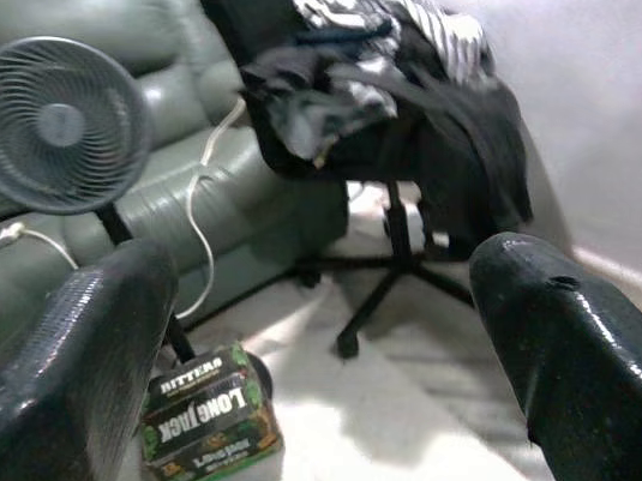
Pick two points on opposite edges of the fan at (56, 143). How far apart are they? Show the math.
True size ≈ 23.4 cm
Opposite edges: (32, 209), (93, 49)
Apparent size = √((93 - 32)² + (209 - 49)²) = 171 px
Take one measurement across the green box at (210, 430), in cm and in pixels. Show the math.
True size ≈ 21.5 cm
Opposite edges: (181, 366), (230, 472)
Apparent size = √((230 - 181)² + (472 - 366)²) = 117 px
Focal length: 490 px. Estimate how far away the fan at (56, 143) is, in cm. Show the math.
Distance from the camera = focal length × true size / apparent size = 490 × 23.4 / 171 = 67.1 cm
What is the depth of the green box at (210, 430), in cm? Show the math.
Distance from the camera = focal length × true size / apparent size = 490 × 21.5 / 117 = 90.0 cm
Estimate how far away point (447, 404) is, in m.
0.962
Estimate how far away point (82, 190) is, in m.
0.675
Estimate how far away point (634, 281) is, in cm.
105.5
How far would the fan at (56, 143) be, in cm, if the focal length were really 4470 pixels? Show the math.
Distance from the camera = focal length × true size / apparent size = 4470 × 23.4 / 171 = 611.7 cm
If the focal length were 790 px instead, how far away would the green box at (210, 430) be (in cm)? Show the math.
Distance from the camera = focal length × true size / apparent size = 790 × 21.5 / 117 = 145.2 cm
